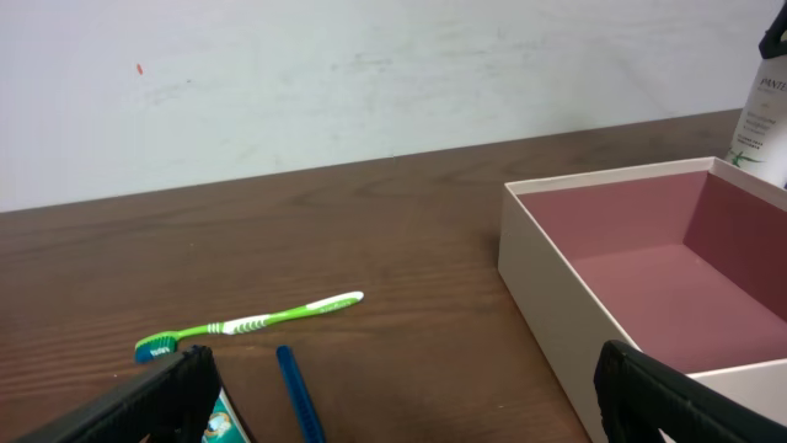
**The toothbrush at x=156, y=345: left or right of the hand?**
Left

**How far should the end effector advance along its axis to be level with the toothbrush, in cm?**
Roughly 16.8 cm

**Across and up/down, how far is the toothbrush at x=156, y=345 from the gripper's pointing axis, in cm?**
Left: 19.0 cm and down: 15.3 cm

